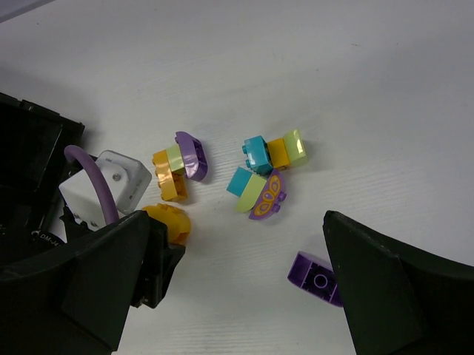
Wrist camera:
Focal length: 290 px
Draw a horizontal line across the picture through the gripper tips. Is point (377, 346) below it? Yep.
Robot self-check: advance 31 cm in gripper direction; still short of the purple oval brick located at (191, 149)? nope
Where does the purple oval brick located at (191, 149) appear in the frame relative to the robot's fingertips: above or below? The purple oval brick located at (191, 149) appears above the robot's fingertips in the frame.
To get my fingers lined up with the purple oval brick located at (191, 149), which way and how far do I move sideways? About 5.4 cm to the left, I think.
